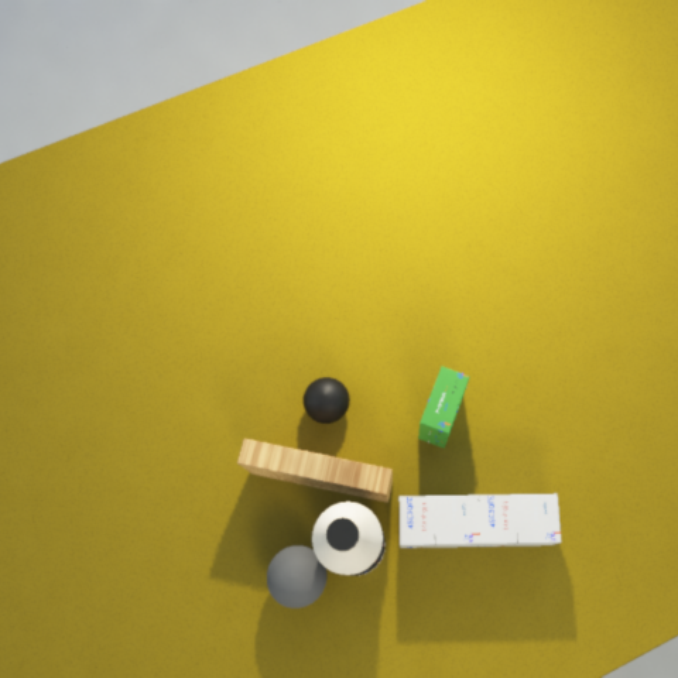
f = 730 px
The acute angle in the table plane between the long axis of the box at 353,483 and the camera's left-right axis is 13°.
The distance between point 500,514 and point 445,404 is 135 mm.
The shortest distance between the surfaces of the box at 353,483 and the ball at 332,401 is 45 mm.
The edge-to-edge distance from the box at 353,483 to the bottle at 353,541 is 20 mm.
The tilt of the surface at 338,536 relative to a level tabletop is 0°.
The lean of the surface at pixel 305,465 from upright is 90°.
